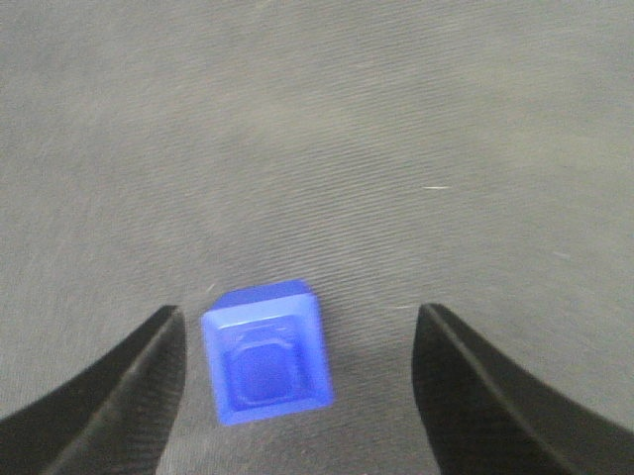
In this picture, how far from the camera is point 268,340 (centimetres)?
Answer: 19.2 cm
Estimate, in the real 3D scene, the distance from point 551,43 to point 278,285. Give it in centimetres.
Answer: 21.0 cm
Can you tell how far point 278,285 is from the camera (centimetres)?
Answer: 25.4 cm
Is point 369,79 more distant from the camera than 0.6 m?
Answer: no
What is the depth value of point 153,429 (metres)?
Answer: 0.096 m
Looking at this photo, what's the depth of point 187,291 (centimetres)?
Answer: 26.3 cm
